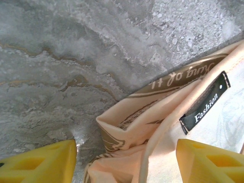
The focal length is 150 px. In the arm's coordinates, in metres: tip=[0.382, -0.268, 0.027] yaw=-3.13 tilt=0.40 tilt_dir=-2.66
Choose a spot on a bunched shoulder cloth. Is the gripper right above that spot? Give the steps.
Bunched shoulder cloth: at (152, 126)
Spot straight below the gripper: (125, 148)
Gap right in the image ≈ 0.017 m
Gap up in the image ≈ 0.013 m
Image right, in the arm's axes = (cos(yaw), sin(yaw)) = (cos(-3.13), sin(-3.13)) = (-1.000, -0.012)
Image up, in the arm's axes = (-sin(yaw), cos(yaw)) = (0.012, -1.000)
Move = gap right × image right + gap up × image up = 0.017 × (-1.000, -0.012) + 0.013 × (0.012, -1.000) = (-0.017, -0.013) m
Goal = tip + move = (0.382, -0.268) + (-0.017, -0.013) = (0.365, -0.281) m
Distance to move = √((-0.017)² + (-0.013)²) = 0.021 m
Lined up (within 0.02 m)? 0.021 ≥ 0.02, so no
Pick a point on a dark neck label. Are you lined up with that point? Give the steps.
Dark neck label: at (205, 103)
Spot straight below the gripper: (125, 148)
Gap right in the image ≈ 0.056 m
Gap up in the image ≈ 0.023 m
Image right, in the arm's axes = (cos(yaw), sin(yaw)) = (cos(-3.13), sin(-3.13)) = (-1.000, -0.012)
Image up, in the arm's axes = (-sin(yaw), cos(yaw)) = (0.012, -1.000)
Move = gap right × image right + gap up × image up = 0.056 × (-1.000, -0.012) + 0.023 × (0.012, -1.000) = (-0.056, -0.024) m
Goal = tip + move = (0.382, -0.268) + (-0.056, -0.024) = (0.326, -0.292) m
Distance to move = √((-0.056)² + (-0.024)²) = 0.061 m
Lined up (within 0.02 m)? 0.061 ≥ 0.02, so no
